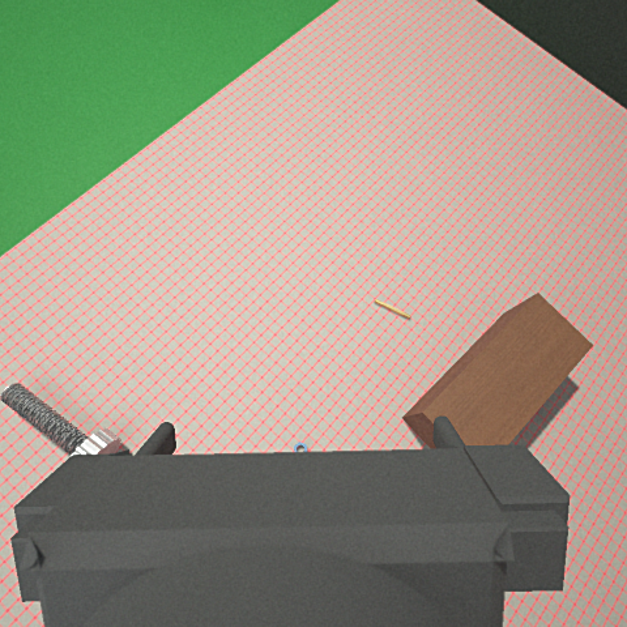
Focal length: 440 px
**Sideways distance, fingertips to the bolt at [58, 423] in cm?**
Left 17.7 centimetres

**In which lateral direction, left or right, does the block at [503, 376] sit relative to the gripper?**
Right

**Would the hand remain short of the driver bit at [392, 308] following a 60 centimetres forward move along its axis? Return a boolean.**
False

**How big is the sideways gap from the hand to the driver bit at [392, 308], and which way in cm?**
Right 6.4 centimetres

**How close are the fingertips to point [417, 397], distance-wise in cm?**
~23.4 centimetres

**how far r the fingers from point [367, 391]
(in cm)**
~22.0 centimetres

